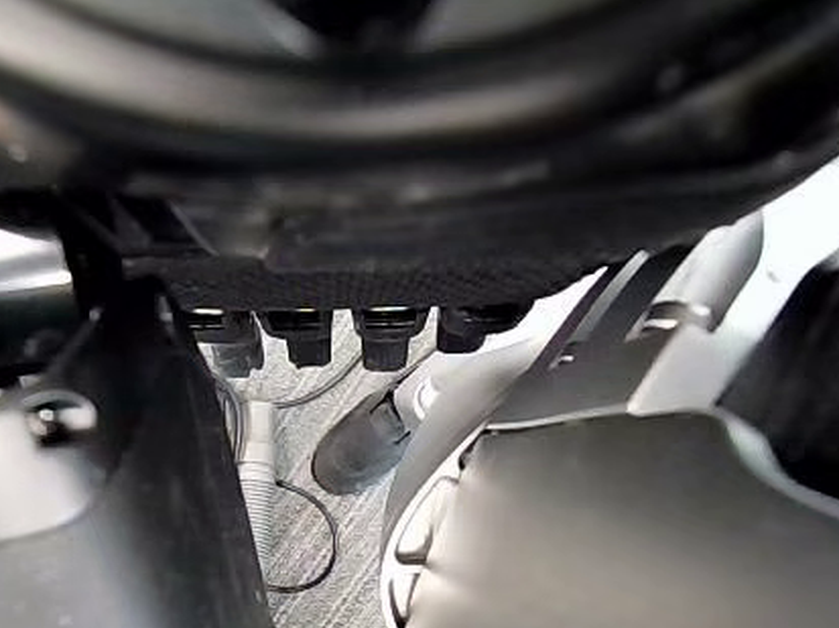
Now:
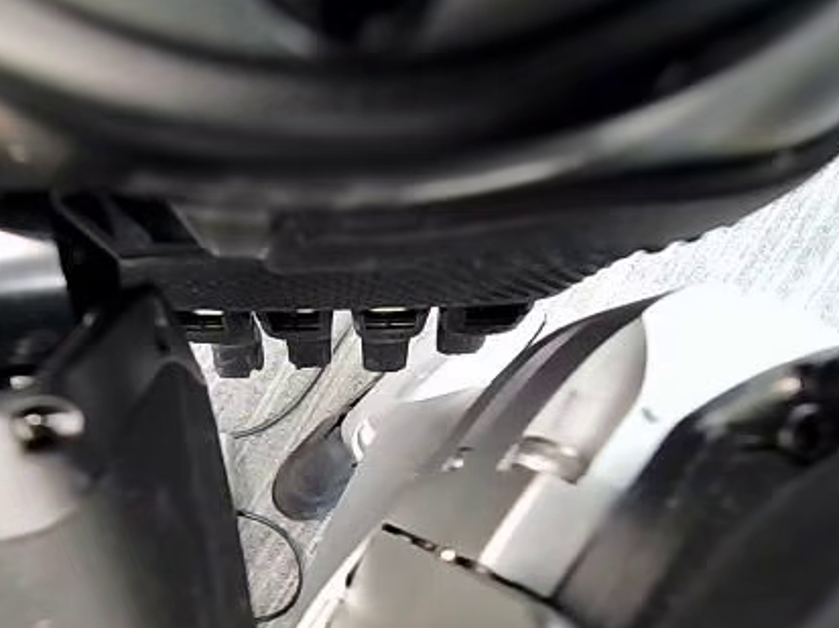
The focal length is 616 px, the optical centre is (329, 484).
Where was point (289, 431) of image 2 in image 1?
[332, 405]
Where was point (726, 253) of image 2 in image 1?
[792, 247]
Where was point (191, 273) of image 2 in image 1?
on the gripper
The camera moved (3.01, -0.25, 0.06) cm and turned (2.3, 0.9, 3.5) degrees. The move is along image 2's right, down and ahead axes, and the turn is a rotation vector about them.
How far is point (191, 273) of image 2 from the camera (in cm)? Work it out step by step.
In image 1: it moves with the camera, so can't triangulate
Depth ≈ 7.4 cm
